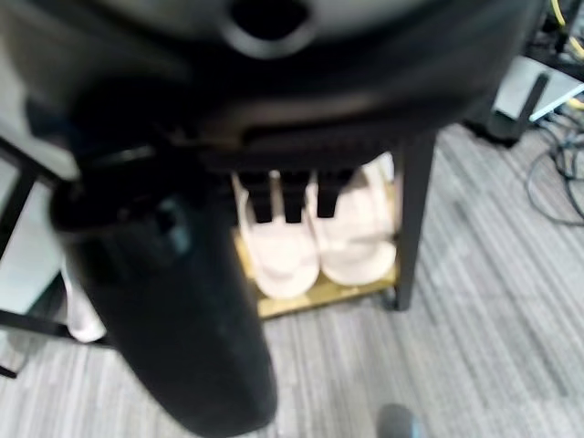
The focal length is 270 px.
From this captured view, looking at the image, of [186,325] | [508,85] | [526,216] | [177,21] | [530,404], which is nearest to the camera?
[177,21]

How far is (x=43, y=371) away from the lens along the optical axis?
2.687 feet

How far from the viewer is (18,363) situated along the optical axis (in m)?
0.857

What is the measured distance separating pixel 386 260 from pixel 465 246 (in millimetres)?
329

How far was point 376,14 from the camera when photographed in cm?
4.2

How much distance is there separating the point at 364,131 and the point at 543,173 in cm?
72.8

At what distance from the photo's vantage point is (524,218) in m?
0.545

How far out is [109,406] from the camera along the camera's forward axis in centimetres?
68.7

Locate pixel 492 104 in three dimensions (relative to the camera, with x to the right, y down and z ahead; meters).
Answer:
(0.459, -0.282, 0.632)

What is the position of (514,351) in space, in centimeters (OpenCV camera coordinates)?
(37.0, 20.7, 45.8)

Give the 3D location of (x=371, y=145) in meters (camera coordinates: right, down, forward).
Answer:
(0.018, -0.018, 0.061)

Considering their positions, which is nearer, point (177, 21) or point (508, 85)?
point (177, 21)

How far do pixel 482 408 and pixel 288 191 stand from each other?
21.35 inches

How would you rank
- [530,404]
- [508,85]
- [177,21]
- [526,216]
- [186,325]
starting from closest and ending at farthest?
[177,21] → [186,325] → [530,404] → [526,216] → [508,85]

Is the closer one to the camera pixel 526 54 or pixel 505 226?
pixel 505 226

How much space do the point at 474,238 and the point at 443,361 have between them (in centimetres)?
25.0

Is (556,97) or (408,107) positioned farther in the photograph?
(556,97)

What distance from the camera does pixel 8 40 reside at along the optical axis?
0.041 m

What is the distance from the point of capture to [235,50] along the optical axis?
0.043 metres

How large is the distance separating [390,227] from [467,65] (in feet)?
1.030

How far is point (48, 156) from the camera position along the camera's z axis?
455 millimetres

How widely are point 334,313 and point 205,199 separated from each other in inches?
22.61

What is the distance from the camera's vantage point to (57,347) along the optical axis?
0.847m
